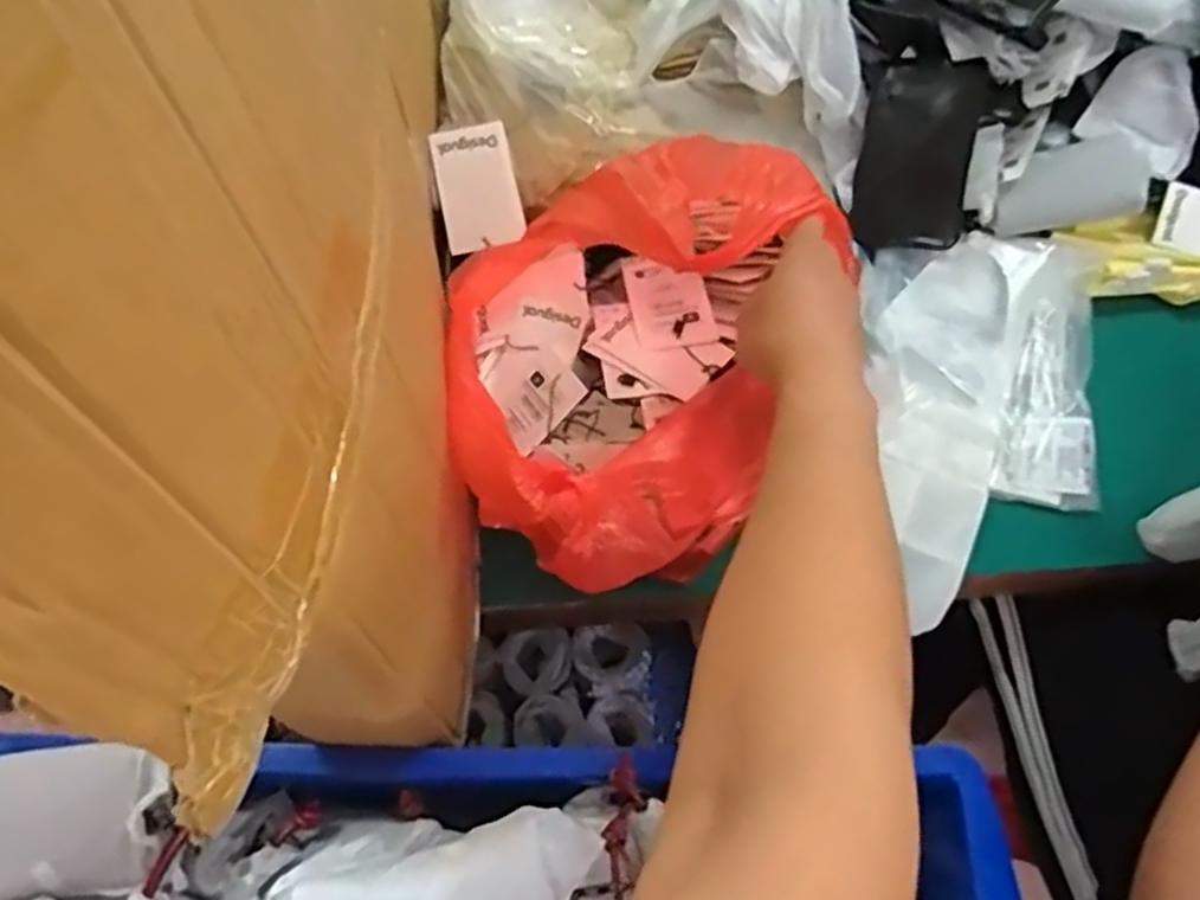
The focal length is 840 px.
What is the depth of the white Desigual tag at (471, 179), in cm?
65.7
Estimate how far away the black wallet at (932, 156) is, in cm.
71.3
